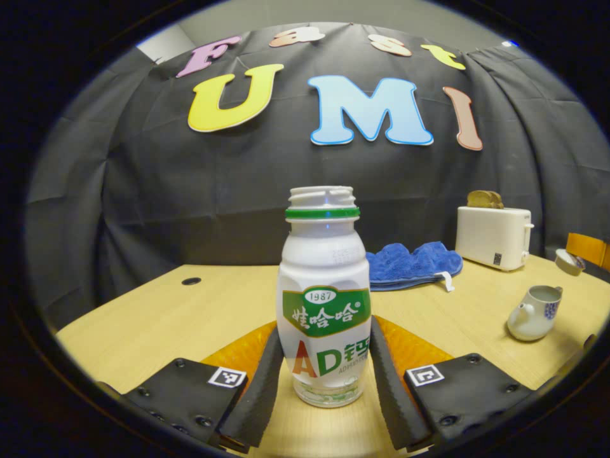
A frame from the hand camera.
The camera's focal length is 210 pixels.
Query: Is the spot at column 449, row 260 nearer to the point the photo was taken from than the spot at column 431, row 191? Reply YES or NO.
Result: YES
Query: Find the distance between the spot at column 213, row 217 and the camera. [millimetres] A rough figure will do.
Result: Looks like 605 mm.
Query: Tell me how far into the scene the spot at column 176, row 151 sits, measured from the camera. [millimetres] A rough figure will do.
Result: It's roughly 584 mm from the lens.
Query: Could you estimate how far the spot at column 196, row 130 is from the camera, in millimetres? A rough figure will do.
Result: That's 567 mm.
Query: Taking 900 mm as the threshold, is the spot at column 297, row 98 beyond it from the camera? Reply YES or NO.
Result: NO
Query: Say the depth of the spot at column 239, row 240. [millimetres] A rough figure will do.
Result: I'd say 613 mm.
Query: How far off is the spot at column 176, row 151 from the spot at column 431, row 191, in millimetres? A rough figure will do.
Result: Approximately 886 mm.
